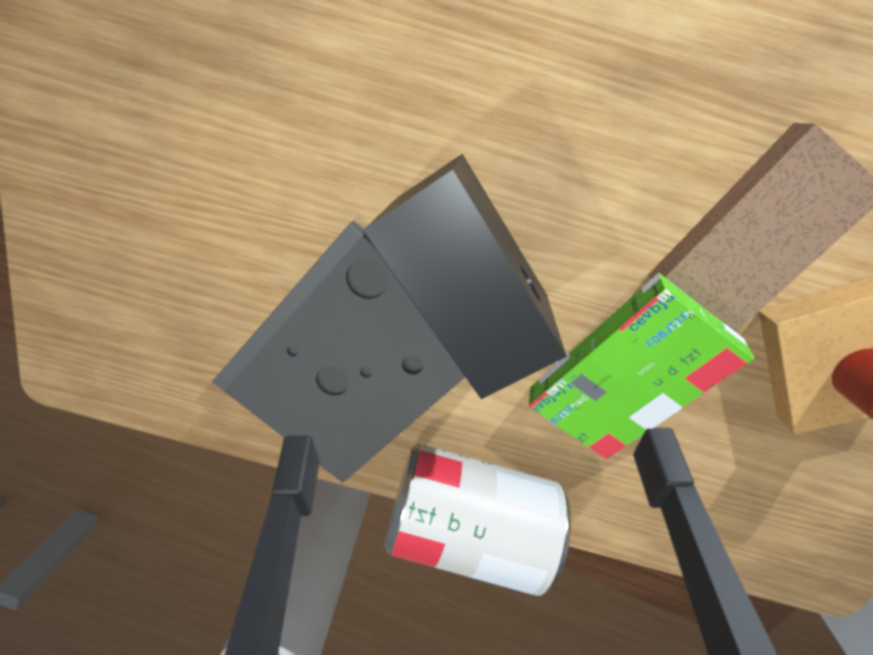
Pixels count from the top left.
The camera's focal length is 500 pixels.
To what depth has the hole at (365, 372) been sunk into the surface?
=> approximately 0.3cm
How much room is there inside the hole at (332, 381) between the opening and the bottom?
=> approximately 0.4cm
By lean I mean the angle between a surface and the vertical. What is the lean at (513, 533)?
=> approximately 52 deg
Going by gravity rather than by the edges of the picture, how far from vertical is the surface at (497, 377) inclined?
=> approximately 90 deg
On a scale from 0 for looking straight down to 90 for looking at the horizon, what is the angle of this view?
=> approximately 24 deg
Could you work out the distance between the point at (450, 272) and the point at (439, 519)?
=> approximately 16.5cm
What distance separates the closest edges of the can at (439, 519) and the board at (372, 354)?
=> approximately 1.3cm
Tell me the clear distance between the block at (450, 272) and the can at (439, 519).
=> approximately 8.3cm
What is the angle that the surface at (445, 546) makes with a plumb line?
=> approximately 83 deg
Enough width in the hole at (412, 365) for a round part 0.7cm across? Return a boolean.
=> true
